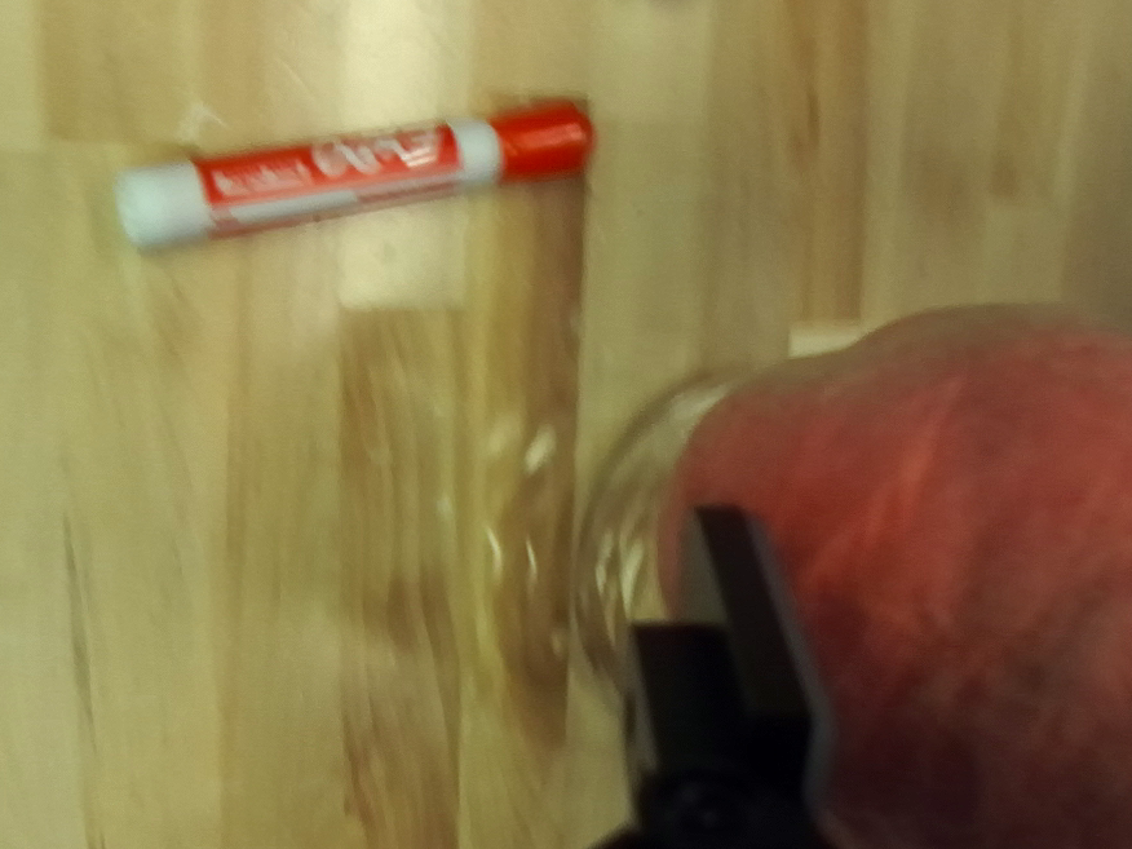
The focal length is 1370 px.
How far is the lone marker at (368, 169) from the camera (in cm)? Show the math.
Actual size ≈ 12.0 cm
Endpoints: (119, 214), (592, 129)
Apparent size = sqrt((592 - 119)^2 + (214 - 129)^2) = 481 px
Depth = focal length * actual size / apparent size = 1370 * 12.0 / 481 = 34.2 cm
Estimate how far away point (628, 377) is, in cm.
38.9
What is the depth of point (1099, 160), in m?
0.439
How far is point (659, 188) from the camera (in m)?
0.378
